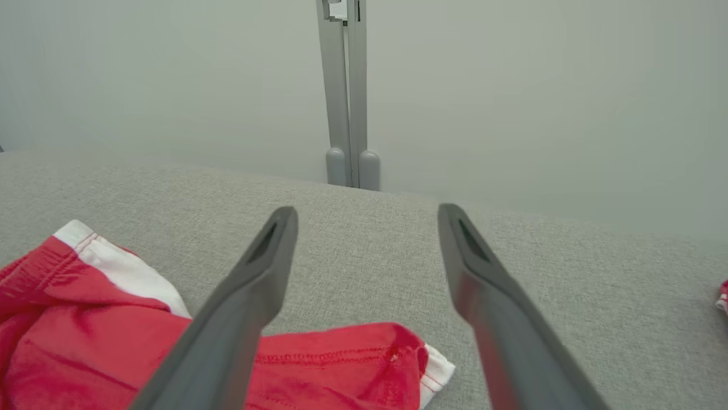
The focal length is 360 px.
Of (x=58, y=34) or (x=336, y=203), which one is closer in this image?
(x=336, y=203)

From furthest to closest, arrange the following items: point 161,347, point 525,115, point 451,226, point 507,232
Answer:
1. point 525,115
2. point 507,232
3. point 161,347
4. point 451,226

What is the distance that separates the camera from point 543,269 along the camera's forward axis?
0.898 ft

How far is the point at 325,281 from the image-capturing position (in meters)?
0.260

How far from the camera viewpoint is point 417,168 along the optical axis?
668 mm

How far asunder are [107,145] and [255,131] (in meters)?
0.412

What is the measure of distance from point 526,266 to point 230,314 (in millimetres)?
255

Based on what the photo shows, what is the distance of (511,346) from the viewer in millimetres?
69

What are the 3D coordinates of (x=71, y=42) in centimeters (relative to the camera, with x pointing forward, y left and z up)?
(67.3, 59.0, 32.8)

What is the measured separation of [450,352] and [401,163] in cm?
48.3

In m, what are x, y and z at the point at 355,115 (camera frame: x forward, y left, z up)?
(0.635, 0.013, 0.160)

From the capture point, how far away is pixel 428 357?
0.194 m

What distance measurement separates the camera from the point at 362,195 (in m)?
0.363

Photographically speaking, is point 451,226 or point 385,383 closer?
point 451,226

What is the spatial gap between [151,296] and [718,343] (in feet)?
1.127

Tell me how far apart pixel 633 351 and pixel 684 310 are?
0.063 m

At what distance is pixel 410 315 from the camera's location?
0.778 feet

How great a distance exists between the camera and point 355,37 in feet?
1.805

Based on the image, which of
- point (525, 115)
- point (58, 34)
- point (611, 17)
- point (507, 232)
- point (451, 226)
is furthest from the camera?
point (58, 34)

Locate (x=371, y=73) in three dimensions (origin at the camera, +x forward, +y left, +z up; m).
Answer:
(0.578, -0.014, 0.217)

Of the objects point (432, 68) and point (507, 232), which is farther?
point (432, 68)

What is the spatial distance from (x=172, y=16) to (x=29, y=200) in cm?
41.2

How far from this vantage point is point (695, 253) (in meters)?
0.294
